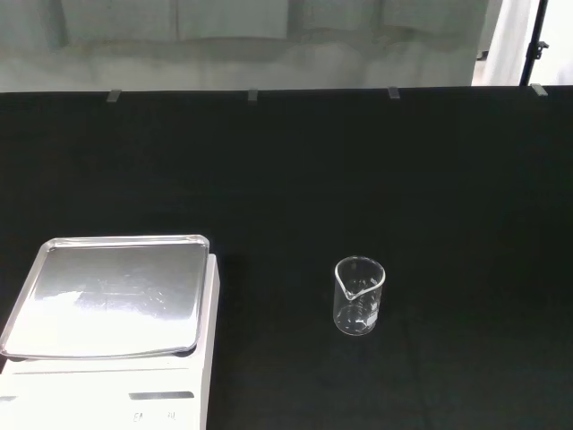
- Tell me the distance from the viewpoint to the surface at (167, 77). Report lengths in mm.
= 1264
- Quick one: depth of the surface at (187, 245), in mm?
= 611
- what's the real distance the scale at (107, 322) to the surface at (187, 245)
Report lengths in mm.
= 124
